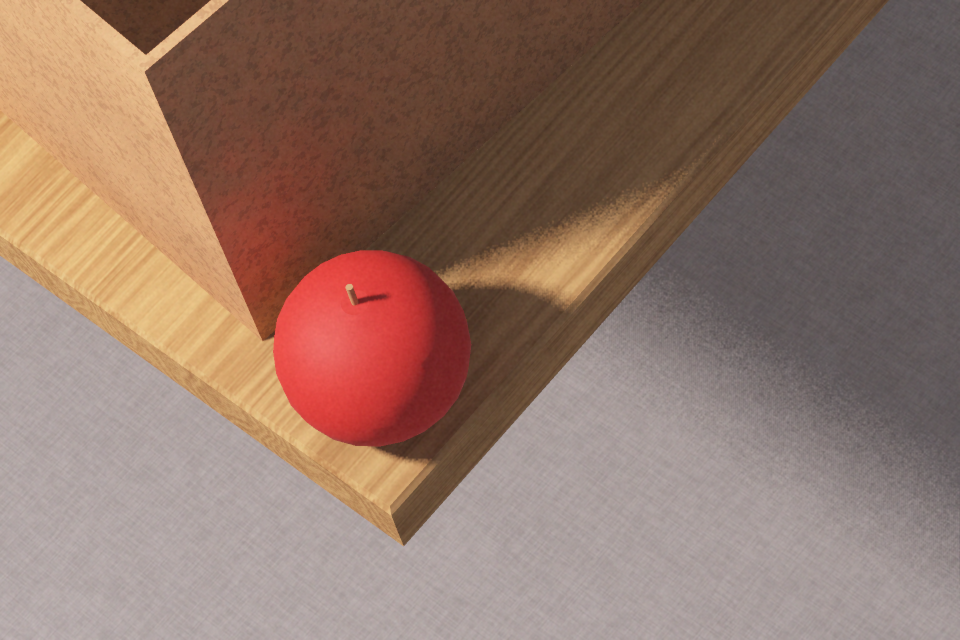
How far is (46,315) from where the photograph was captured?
185.0cm

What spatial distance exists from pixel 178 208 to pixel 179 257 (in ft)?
0.190

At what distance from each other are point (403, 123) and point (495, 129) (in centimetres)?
5.8

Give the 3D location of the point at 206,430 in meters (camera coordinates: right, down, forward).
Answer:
(-0.171, 0.069, 1.788)

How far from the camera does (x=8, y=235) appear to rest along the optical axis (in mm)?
1079

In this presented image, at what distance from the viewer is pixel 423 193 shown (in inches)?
41.60

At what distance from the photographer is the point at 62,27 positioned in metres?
0.935

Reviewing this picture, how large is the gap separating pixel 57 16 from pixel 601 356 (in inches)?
34.51

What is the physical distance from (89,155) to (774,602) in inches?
29.05

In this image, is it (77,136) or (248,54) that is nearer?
(248,54)

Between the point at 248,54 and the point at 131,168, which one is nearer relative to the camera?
the point at 248,54

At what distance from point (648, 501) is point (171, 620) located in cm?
29.6

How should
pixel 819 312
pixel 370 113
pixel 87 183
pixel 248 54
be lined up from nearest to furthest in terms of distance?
1. pixel 248 54
2. pixel 370 113
3. pixel 87 183
4. pixel 819 312

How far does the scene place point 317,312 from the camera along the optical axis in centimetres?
96.8

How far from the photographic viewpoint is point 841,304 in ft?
5.787

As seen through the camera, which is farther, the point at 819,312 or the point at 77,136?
the point at 819,312

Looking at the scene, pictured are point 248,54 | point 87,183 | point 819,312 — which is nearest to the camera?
point 248,54

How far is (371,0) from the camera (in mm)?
958

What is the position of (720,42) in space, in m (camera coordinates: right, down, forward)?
(0.090, -0.104, 1.073)

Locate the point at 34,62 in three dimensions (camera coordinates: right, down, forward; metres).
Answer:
(-0.156, -0.090, 1.003)

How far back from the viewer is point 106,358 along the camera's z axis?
1826 millimetres

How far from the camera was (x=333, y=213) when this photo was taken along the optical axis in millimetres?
1020

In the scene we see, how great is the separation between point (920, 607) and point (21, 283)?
621 millimetres
